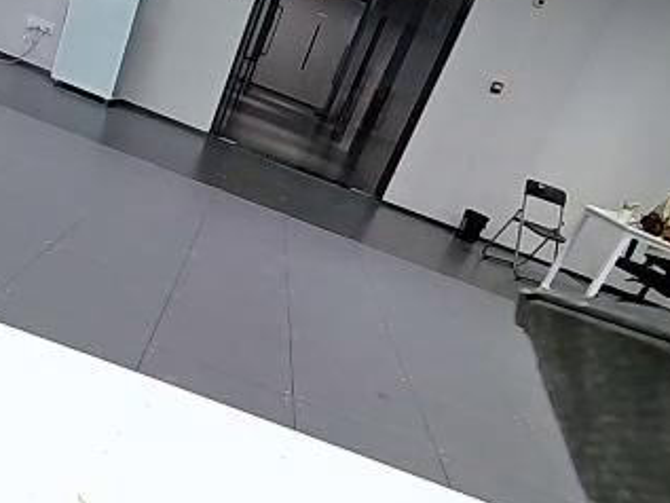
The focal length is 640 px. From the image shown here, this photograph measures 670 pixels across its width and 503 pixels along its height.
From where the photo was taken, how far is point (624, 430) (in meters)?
0.08

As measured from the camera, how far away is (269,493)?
360 millimetres

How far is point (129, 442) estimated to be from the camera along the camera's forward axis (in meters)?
0.34

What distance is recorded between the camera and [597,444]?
82 mm

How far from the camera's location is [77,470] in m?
0.31

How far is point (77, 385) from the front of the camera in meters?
0.37

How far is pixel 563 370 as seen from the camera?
8.9 cm
